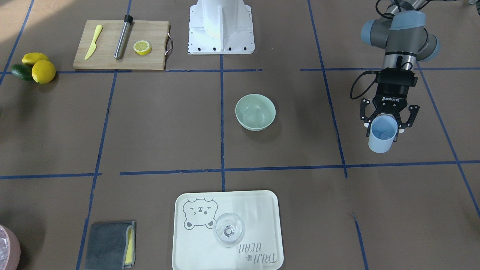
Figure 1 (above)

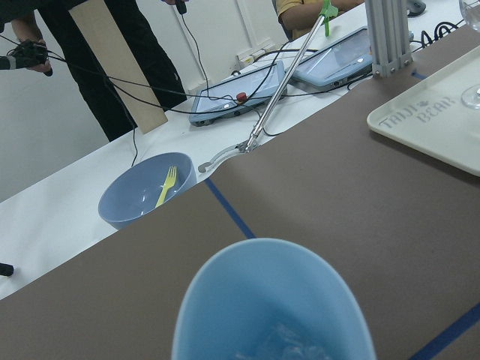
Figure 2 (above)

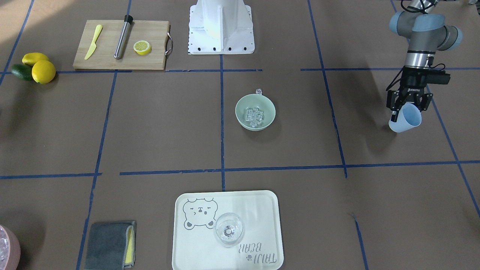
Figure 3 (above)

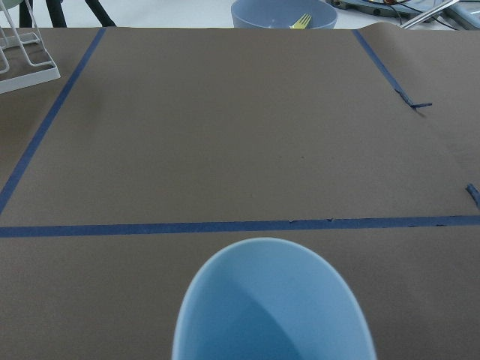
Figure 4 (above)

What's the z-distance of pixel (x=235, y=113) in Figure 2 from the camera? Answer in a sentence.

The range from the camera to pixel (x=235, y=113) in Figure 2 is 955 mm.

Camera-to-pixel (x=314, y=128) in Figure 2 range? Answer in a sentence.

From where the picture was taken, pixel (x=314, y=128) in Figure 2 is about 585 mm away.

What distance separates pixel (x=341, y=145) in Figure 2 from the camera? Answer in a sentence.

Measured from the camera, pixel (x=341, y=145) in Figure 2 is 523 mm away.

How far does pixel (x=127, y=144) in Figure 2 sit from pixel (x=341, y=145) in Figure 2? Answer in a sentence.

The straight-line distance between pixel (x=341, y=145) in Figure 2 and pixel (x=127, y=144) in Figure 2 is 763 mm.

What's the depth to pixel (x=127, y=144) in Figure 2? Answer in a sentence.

Pixel (x=127, y=144) in Figure 2 appears at a camera distance of 1091 mm.

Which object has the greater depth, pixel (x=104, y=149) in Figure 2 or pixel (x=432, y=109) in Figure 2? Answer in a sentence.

Of pixel (x=104, y=149) in Figure 2 and pixel (x=432, y=109) in Figure 2, the one sitting further away is pixel (x=104, y=149) in Figure 2.

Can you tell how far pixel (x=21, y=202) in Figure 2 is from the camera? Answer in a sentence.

The distance from the camera to pixel (x=21, y=202) in Figure 2 is 1043 mm.

